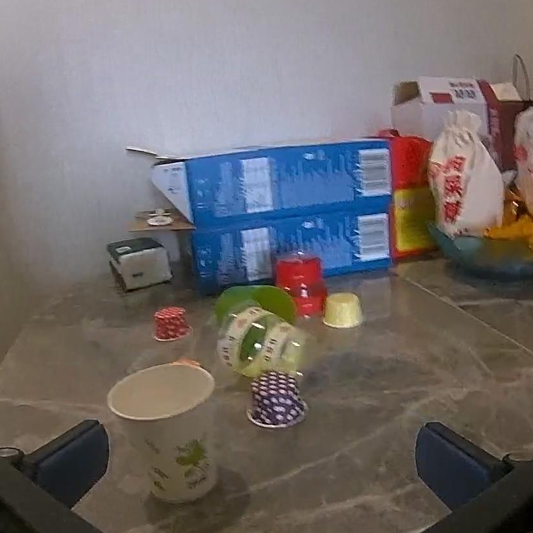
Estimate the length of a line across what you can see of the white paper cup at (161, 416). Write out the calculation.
Real span ≈ 9.8 cm
Edge pixels: (160, 365), (164, 500)
Span in the image = √((164 - 160)² + (500 - 365)²) = 135 px
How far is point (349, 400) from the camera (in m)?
0.422
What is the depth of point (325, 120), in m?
0.951
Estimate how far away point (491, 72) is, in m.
0.975
